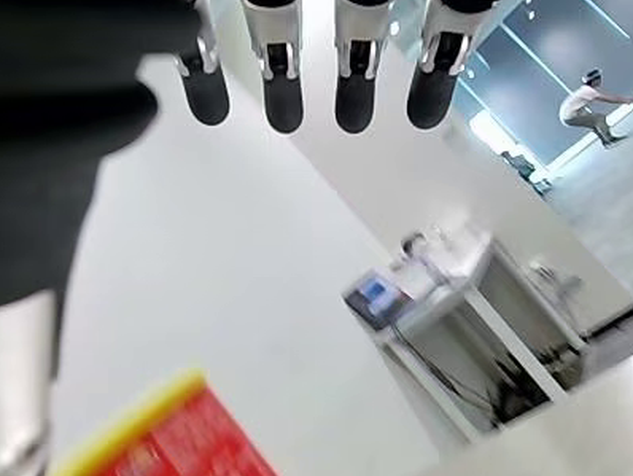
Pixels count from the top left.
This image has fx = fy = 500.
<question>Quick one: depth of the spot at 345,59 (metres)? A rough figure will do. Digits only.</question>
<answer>0.17</answer>
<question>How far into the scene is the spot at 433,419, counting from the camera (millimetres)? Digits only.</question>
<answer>1505</answer>
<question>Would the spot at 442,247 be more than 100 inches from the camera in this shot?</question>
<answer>No</answer>
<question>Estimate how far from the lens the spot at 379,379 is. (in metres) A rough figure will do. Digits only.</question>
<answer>1.41</answer>
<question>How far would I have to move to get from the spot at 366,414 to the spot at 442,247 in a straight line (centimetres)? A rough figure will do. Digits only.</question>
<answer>80</answer>
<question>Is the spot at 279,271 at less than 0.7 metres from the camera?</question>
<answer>No</answer>
